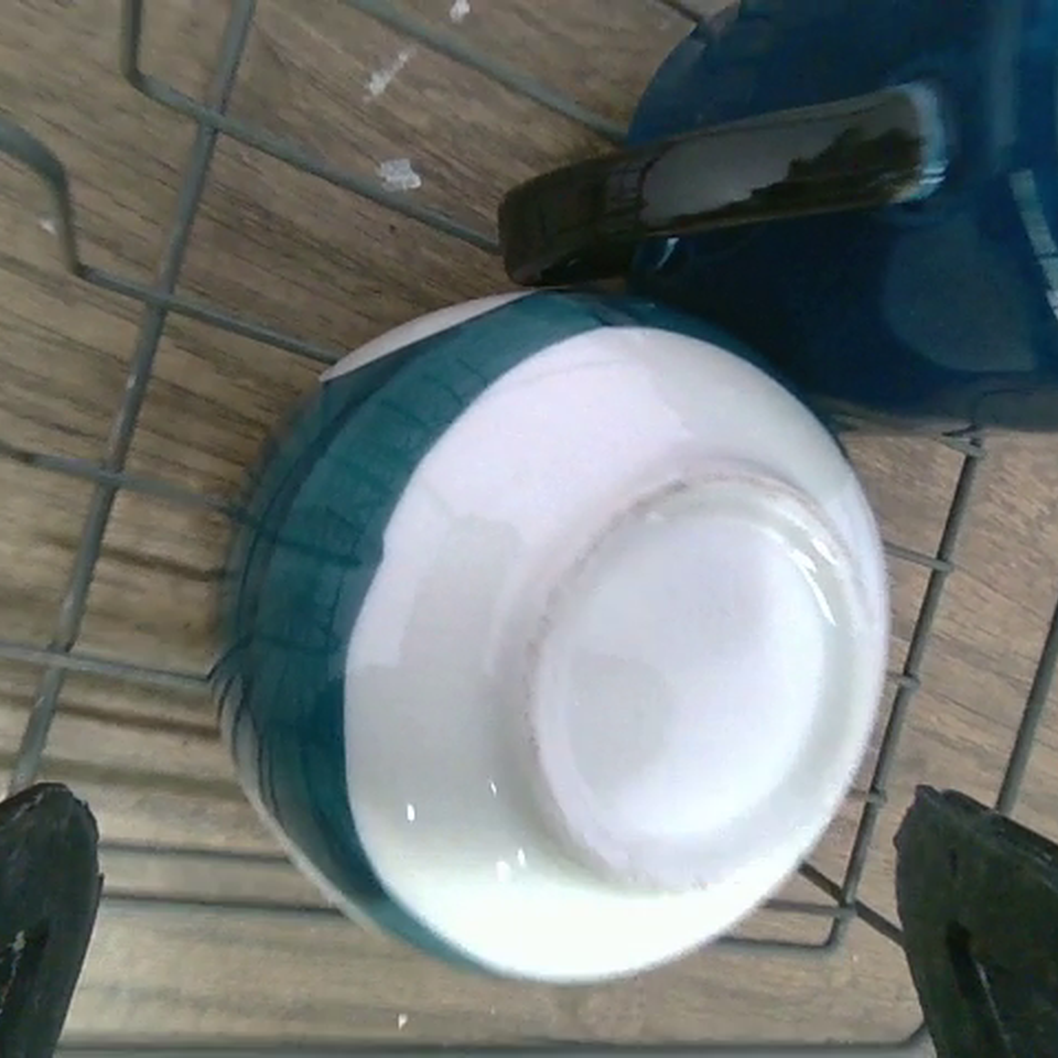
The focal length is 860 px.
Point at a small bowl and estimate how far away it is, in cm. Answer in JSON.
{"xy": [554, 662], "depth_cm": 10.0}
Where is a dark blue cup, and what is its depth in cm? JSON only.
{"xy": [951, 247], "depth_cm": 10.8}
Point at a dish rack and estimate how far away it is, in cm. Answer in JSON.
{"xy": [836, 904], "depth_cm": 24.9}
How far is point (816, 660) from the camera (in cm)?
11.7
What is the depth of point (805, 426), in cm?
12.3
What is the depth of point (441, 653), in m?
0.10
